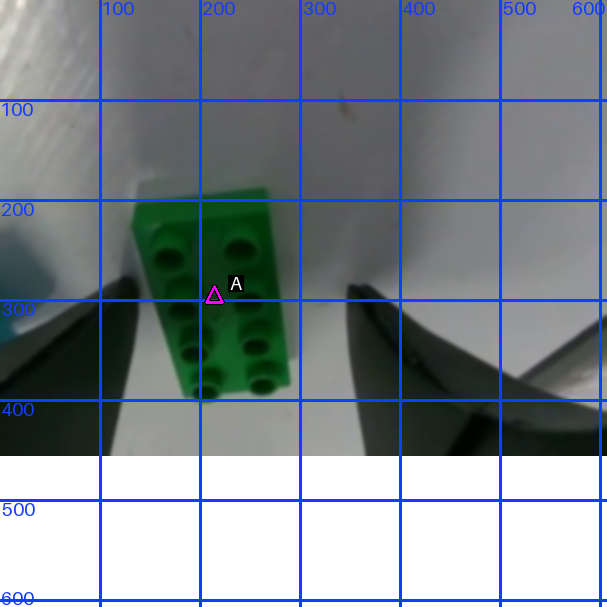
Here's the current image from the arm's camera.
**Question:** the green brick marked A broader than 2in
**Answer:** No.

